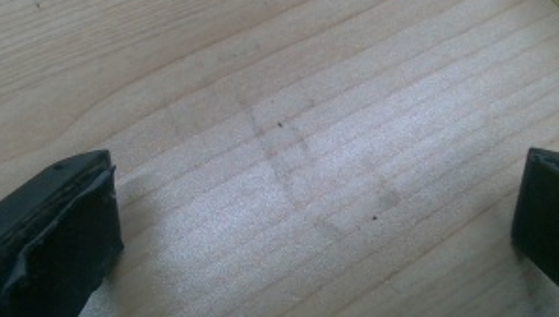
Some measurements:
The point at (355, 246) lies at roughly 10 cm from the camera.
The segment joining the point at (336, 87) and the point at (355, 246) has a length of 4 cm.
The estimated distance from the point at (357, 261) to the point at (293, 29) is 7 cm.
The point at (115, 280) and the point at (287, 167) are 5 cm apart.
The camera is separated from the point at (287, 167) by 10 cm.
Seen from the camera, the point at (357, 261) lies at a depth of 10 cm.
